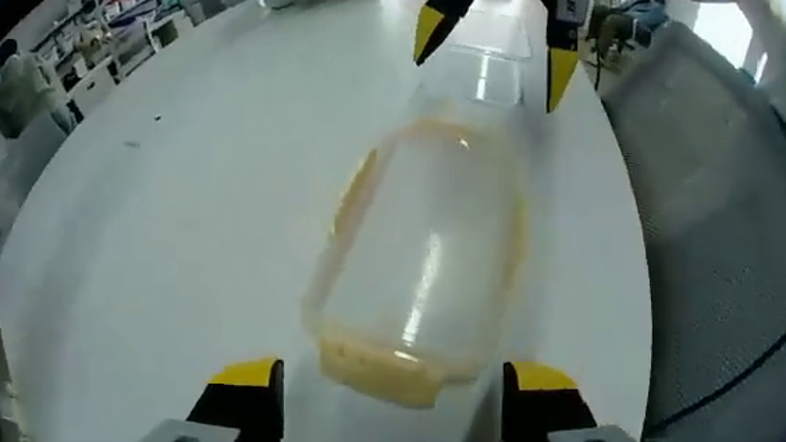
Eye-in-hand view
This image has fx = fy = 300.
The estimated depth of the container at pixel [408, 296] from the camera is 165 mm.
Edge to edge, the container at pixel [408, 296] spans 130 mm.
